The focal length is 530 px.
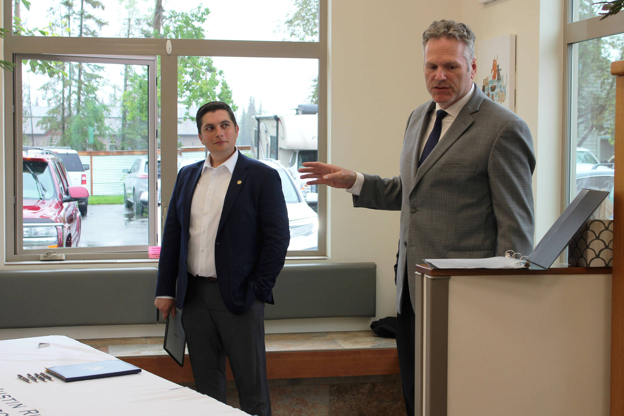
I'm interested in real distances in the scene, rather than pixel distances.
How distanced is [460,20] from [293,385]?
9.05 feet

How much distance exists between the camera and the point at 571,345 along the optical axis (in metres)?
1.27

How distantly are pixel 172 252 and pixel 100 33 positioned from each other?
6.49ft

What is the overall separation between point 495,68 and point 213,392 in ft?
8.38

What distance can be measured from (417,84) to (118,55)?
211 centimetres

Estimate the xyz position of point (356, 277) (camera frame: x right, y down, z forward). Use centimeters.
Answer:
(31, 48, 369)

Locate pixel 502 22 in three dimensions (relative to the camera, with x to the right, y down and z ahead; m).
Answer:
(1.21, -1.17, 3.34)

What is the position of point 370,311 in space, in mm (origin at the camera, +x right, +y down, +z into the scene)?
(414, 728, 3721)

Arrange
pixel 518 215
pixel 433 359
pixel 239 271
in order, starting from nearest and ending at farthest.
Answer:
pixel 433 359 → pixel 518 215 → pixel 239 271

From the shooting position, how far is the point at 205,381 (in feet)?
7.91

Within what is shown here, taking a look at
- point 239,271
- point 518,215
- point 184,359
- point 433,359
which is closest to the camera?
point 433,359

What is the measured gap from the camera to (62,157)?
3.69 m

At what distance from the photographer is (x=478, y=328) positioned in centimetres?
124

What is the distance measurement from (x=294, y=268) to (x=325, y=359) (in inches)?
27.9

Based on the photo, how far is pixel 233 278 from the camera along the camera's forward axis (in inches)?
90.3

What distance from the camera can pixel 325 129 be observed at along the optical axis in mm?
3893

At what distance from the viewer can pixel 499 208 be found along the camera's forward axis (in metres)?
1.55

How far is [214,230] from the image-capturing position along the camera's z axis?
238 cm

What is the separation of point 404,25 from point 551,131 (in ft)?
4.26

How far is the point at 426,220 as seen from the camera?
1.66 meters

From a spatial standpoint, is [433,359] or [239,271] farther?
[239,271]

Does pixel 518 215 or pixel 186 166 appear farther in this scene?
pixel 186 166

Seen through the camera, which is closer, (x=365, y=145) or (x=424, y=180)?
(x=424, y=180)
